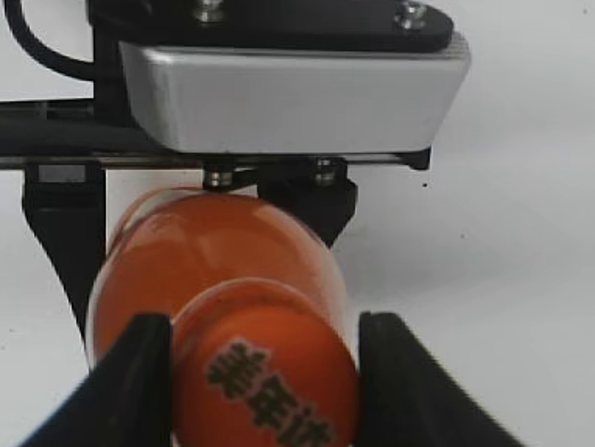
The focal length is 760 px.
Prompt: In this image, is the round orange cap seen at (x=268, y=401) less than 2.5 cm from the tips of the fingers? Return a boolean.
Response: true

